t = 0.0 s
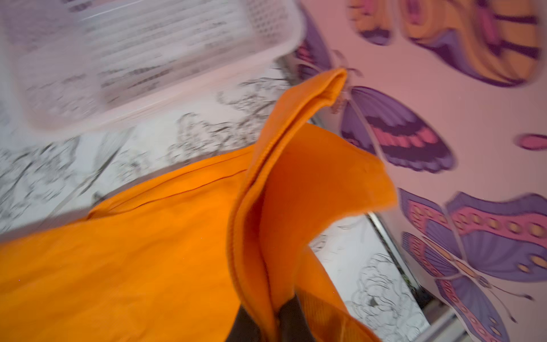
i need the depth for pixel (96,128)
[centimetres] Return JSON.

{"result_cm": 21.4}

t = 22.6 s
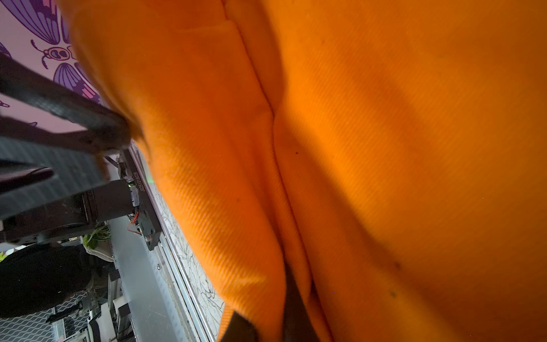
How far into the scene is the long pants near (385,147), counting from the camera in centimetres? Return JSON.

{"result_cm": 6.1}

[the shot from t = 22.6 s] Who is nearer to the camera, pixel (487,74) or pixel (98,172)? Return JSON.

{"result": "pixel (487,74)"}

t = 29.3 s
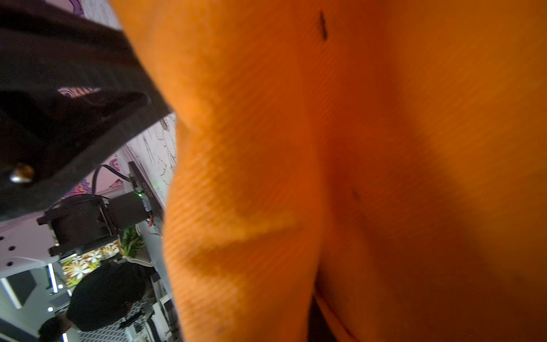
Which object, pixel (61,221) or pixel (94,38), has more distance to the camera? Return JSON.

{"result": "pixel (61,221)"}

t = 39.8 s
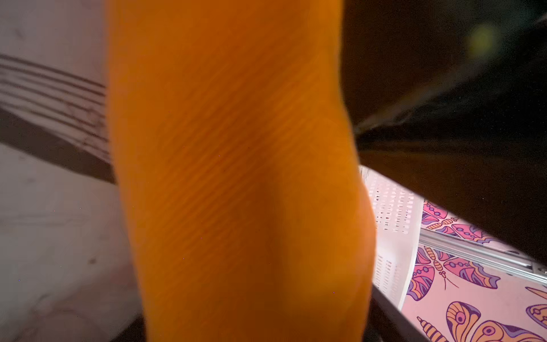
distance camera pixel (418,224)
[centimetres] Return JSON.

{"result_cm": 30.6}

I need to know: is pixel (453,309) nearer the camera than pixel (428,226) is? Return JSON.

{"result": true}

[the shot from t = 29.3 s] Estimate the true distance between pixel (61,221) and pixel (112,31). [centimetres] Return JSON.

{"result_cm": 39.6}

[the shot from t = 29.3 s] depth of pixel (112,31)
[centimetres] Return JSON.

{"result_cm": 6.6}

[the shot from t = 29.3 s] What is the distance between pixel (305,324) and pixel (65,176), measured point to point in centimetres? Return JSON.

{"result_cm": 10.3}

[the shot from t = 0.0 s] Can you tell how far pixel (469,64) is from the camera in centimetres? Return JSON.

{"result_cm": 14.8}

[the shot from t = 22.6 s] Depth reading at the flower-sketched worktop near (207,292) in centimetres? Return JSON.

{"result_cm": 23.3}

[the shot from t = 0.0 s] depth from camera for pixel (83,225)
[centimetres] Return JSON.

{"result_cm": 27.5}

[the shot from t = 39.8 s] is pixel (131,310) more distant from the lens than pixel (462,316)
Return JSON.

{"result": false}

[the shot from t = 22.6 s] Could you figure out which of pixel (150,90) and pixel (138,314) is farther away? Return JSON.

{"result": "pixel (138,314)"}

